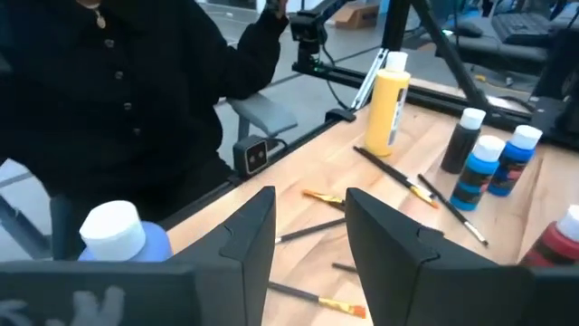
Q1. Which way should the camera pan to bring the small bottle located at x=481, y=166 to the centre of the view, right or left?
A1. right

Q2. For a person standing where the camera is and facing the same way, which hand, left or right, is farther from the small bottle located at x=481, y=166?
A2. left

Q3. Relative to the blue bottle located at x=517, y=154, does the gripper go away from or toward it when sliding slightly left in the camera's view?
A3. away from

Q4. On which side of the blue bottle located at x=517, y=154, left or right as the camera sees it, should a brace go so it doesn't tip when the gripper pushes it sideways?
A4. right

